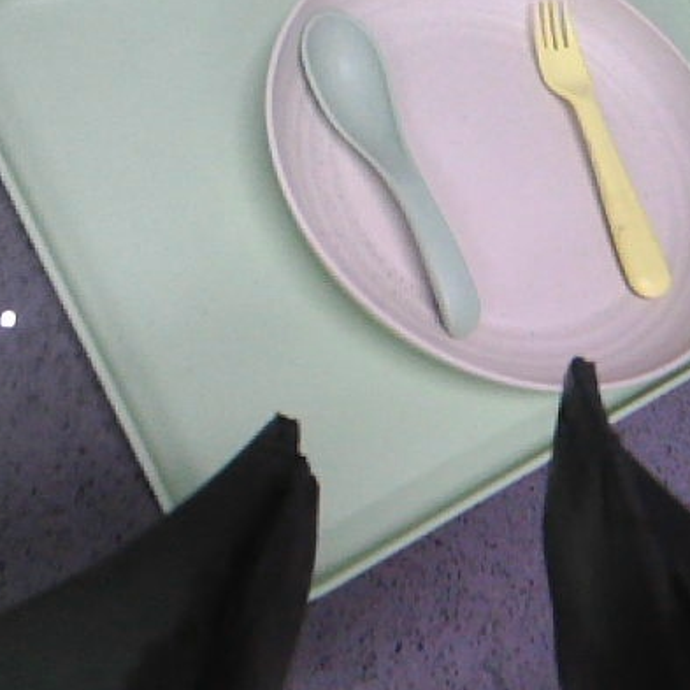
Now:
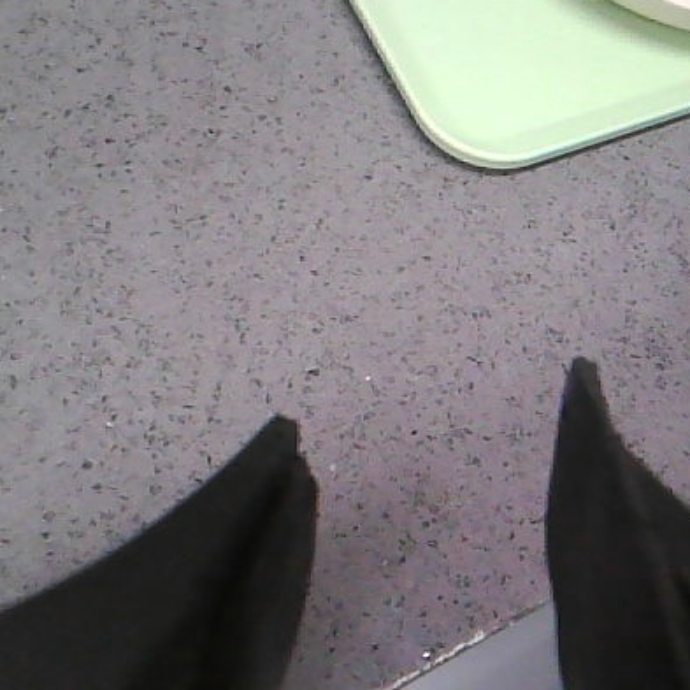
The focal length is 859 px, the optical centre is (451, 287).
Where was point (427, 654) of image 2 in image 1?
out of view
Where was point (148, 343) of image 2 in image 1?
out of view
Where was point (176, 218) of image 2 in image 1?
out of view
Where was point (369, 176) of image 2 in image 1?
hidden
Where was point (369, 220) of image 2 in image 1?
out of view
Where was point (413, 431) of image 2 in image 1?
out of view
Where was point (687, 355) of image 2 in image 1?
out of view
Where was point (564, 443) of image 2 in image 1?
on the gripper
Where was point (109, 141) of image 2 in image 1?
out of view
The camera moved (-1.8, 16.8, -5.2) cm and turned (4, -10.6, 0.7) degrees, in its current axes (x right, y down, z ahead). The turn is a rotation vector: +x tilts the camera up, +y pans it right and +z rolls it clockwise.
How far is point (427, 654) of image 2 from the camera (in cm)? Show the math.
Match in image 1: out of view, so can't triangulate
Depth: about 25.3 cm
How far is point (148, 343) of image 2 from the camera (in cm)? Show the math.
Match in image 1: out of view, so can't triangulate
Depth: about 27.9 cm
